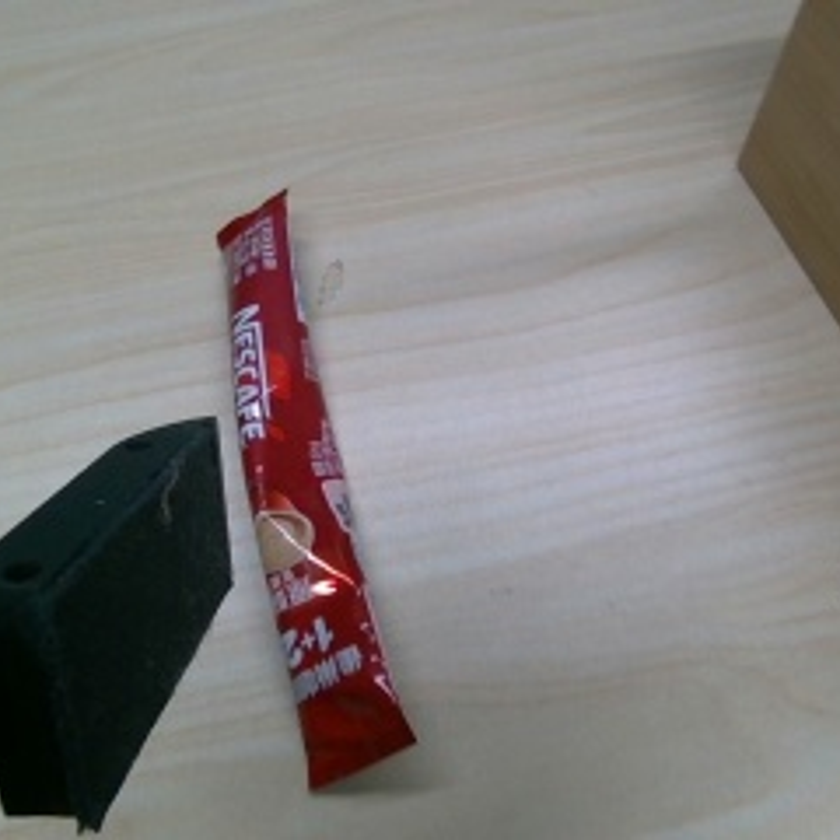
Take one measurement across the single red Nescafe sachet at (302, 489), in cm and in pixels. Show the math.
Actual size ≈ 2.1 cm
Edges: (251, 501), (343, 481)
Size in the image = √((343 − 251)² + (501 − 481)²) = 94 px
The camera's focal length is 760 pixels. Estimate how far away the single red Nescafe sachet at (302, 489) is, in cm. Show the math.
Depth = focal length × actual size ÷ size in the image = 760 × 2.1 ÷ 94 = 17.0 cm
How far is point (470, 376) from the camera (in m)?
0.20
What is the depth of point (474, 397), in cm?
19.5
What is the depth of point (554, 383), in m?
0.20
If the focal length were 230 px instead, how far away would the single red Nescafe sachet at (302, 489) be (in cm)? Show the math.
Depth = focal length × actual size ÷ size in the image = 230 × 2.1 ÷ 94 = 5.1 cm
